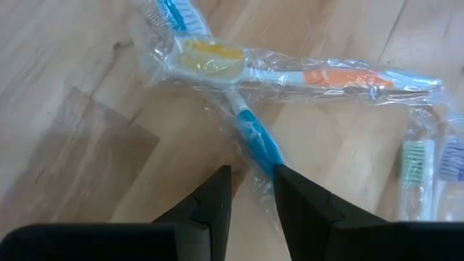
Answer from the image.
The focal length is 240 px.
> What is the lateral distance, with direction, from the gripper tips to the toothbrush at pixel (416,174)? Give it in meters. A rough figure will do.
0.11 metres to the right
> Distance from the jaw tips to the toothbrush at pixel (416,174) along the approach axis? Give it in meters. A rough figure will do.
approx. 0.03 metres
> Vertical misalignment, gripper frame, to the toothbrush at pixel (416,174): how much and which way? Give it in meters. A rough figure will do.
0.02 metres down
